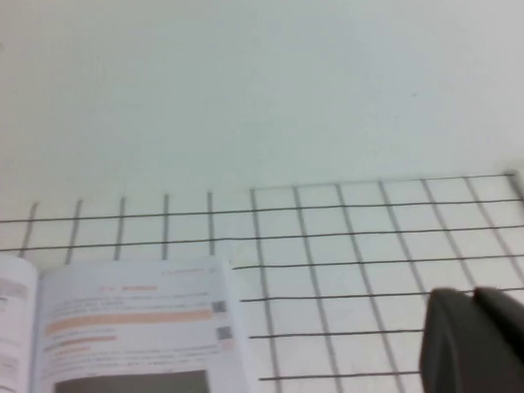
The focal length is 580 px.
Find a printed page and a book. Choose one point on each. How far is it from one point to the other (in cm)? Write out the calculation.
Printed page: pixel (148, 327), depth: about 50.5 cm
Book: pixel (110, 327), depth: about 50.7 cm
Offset across the image: about 3.4 cm
Depth offset = 50.7 - 50.5 = 0.2 cm
Total distance = sqrt(offset across the image^2 + depth offset^2) = sqrt(3.4^2 + 0.2^2) = 3.4 cm
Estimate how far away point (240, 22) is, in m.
0.522
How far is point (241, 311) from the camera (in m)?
0.531
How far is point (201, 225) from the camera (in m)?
0.623
